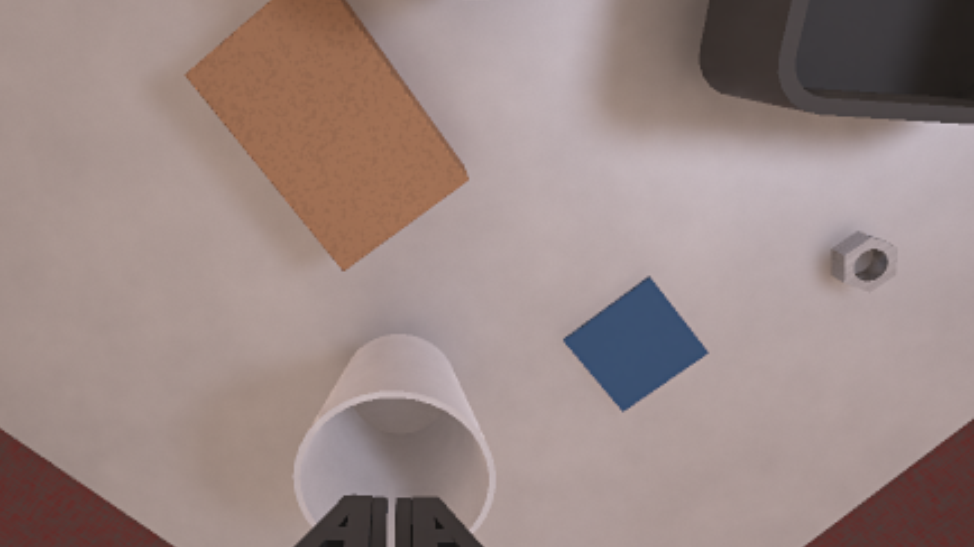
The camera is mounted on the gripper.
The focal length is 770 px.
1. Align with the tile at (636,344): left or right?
Right
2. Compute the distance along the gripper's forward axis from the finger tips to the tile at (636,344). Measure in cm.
Approx. 30.0 centimetres
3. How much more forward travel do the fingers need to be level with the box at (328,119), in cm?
Approx. 25.9 centimetres
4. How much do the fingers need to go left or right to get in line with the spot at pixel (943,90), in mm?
261 millimetres to the right
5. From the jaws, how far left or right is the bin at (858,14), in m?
0.213 metres to the right
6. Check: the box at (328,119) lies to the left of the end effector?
Yep
